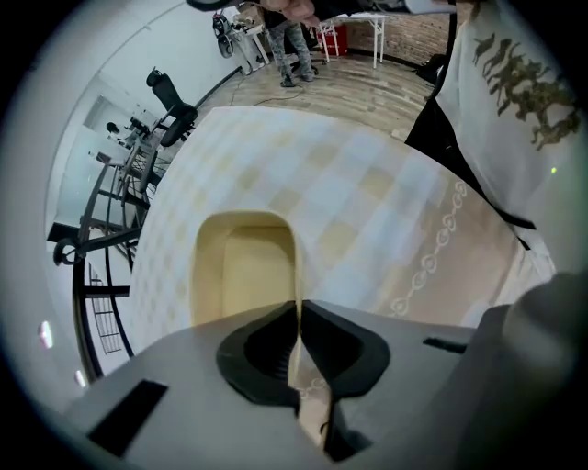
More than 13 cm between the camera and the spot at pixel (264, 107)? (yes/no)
Yes.
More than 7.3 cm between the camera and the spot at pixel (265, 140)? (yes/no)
Yes.
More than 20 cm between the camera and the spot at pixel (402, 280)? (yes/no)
No.
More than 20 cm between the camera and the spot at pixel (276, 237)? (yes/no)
No.
